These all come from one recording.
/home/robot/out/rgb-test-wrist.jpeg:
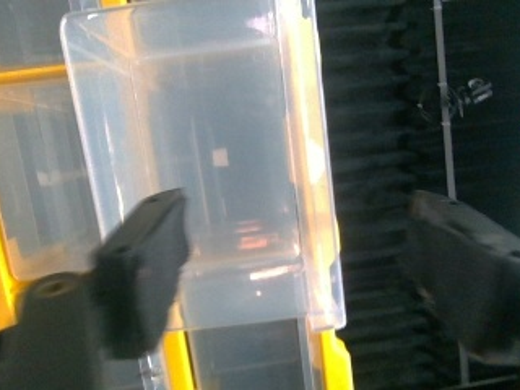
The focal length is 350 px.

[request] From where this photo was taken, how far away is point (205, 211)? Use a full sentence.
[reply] Relative to the camera, point (205, 211) sits at a depth of 206 mm.
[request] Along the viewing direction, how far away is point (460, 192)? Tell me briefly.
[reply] The range from the camera to point (460, 192) is 2340 mm.
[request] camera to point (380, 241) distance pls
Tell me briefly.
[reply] The camera is separated from point (380, 241) by 2302 mm.
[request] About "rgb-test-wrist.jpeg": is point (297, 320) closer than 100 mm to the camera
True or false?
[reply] False.
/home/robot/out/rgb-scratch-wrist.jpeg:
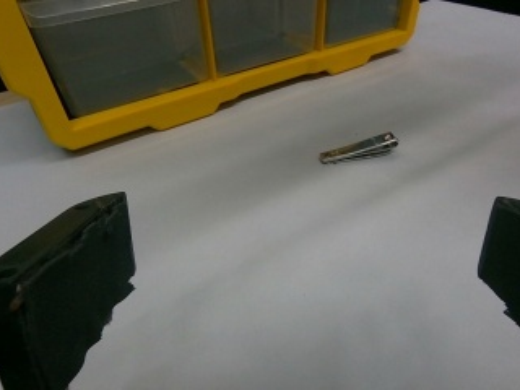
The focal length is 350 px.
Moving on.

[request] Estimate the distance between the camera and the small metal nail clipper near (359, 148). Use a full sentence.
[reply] The range from the camera to the small metal nail clipper near (359, 148) is 252 mm.
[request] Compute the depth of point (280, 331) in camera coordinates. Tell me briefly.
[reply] The depth of point (280, 331) is 161 mm.
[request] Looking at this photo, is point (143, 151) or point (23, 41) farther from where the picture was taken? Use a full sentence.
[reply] When point (143, 151) and point (23, 41) are compared by camera distance, the farther is point (143, 151).
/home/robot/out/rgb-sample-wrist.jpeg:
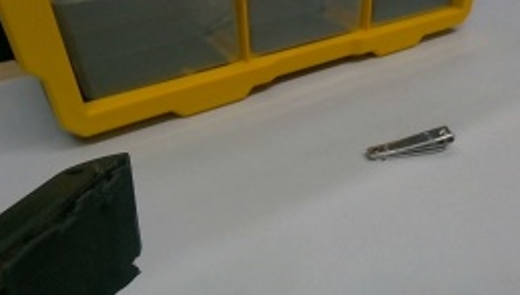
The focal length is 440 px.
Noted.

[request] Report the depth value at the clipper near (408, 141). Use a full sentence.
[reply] The distance from the camera to the clipper near (408, 141) is 274 mm.
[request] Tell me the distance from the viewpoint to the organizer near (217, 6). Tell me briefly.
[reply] The camera depth at the organizer near (217, 6) is 306 mm.
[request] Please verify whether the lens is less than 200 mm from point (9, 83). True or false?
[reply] False.
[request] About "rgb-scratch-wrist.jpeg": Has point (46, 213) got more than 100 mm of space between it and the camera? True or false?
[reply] True.
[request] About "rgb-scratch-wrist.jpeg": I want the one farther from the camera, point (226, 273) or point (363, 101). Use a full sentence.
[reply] Given point (226, 273) and point (363, 101), the farther one from the lens is point (363, 101).
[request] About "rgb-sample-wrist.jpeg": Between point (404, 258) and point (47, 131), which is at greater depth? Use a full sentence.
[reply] Of point (404, 258) and point (47, 131), the one farther from the camera is point (47, 131).
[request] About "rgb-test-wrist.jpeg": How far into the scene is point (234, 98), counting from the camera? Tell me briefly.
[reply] The depth of point (234, 98) is 197 mm.
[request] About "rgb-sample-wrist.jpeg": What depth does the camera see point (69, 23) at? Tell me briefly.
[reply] The picture puts point (69, 23) at a depth of 268 mm.
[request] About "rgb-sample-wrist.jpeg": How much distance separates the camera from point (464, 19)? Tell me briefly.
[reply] From the lens, point (464, 19) is about 432 mm away.
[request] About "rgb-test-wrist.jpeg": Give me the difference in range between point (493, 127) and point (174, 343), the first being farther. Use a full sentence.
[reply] Point (493, 127) sits deeper in the scene than point (174, 343), by 2107 mm.
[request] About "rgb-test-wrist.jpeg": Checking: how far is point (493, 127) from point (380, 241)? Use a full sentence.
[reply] In the real scene, point (493, 127) and point (380, 241) are separated by 1067 mm, point to point.
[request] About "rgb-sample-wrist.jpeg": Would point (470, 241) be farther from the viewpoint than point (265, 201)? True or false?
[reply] False.
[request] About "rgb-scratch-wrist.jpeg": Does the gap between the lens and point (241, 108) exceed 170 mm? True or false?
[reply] True.
